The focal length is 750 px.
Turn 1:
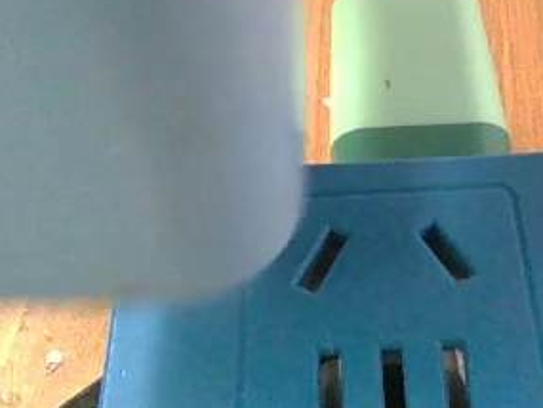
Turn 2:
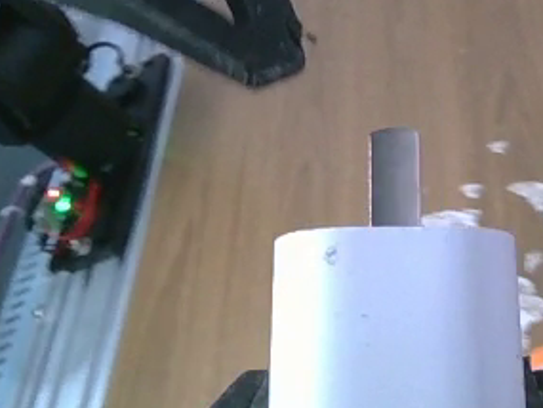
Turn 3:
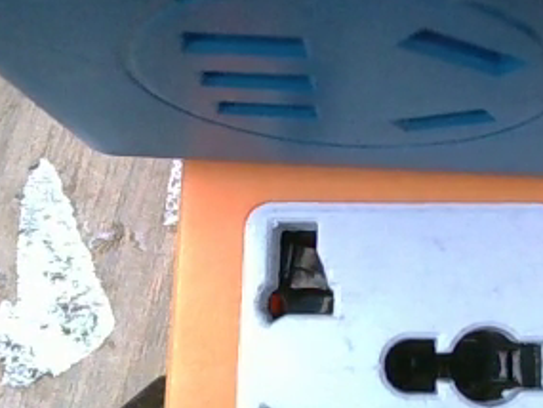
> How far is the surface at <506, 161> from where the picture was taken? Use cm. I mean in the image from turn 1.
8.6
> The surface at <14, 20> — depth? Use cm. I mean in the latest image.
5.5
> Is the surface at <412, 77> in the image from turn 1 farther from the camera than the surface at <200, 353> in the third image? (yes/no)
Yes.
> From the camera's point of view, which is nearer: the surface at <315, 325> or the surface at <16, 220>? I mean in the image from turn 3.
surface at <315, 325>
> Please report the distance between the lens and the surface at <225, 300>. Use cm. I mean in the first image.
8.2
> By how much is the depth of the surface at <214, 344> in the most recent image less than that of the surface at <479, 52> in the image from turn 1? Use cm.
3.4
